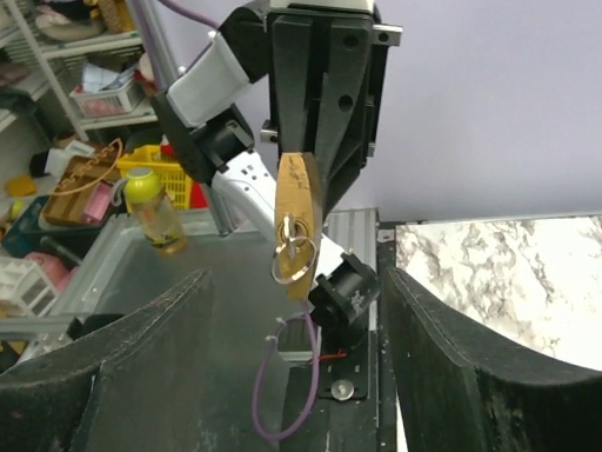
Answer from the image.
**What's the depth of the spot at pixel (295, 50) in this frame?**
I'd say 250 millimeters.

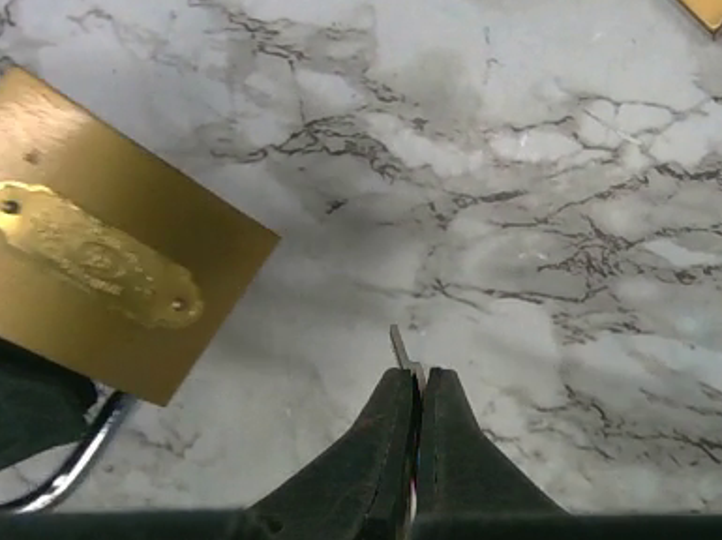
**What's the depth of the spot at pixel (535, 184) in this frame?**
I'd say 199 millimeters.

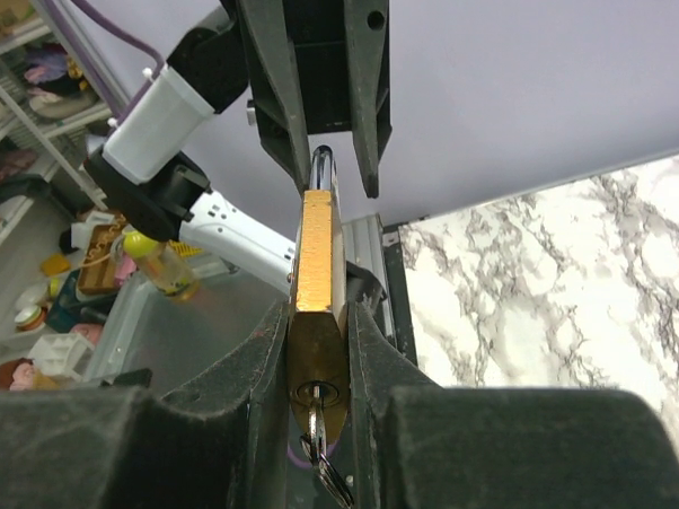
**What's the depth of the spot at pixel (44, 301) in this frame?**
I'd say 2197 millimeters.

